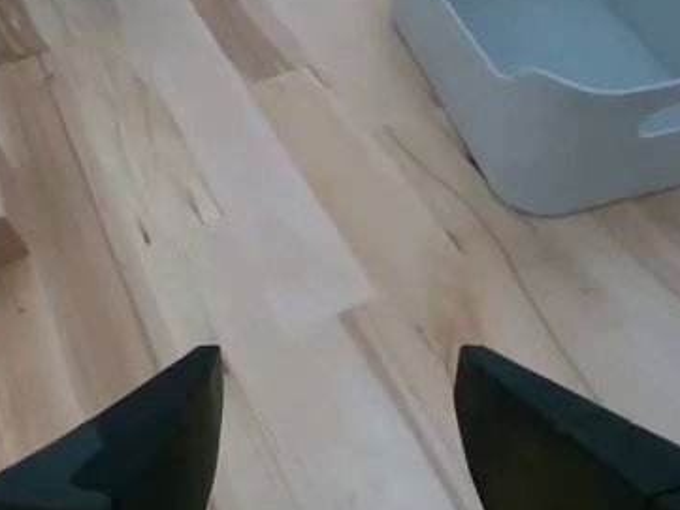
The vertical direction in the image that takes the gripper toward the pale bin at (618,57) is up.
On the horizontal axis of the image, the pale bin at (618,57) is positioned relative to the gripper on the right.
